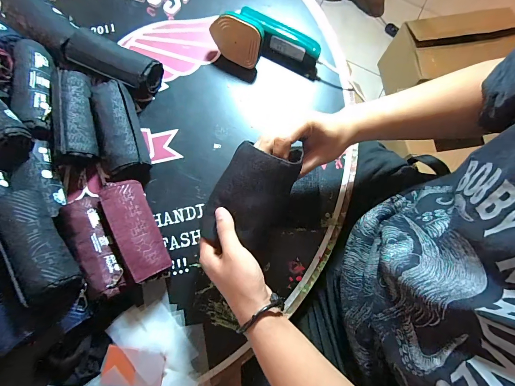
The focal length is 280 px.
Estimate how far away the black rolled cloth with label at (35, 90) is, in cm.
43.8
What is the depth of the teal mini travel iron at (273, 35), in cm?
47.9
